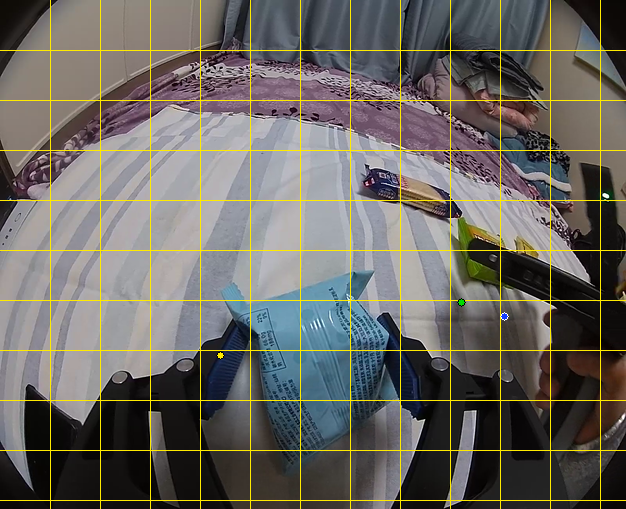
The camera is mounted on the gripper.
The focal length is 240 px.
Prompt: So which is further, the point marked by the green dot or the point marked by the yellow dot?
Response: The point marked by the green dot

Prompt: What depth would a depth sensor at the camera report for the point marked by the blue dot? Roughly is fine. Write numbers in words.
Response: Eighteen centimetres

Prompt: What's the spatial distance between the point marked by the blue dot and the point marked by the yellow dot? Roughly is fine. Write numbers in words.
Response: Twenty-five centimetres

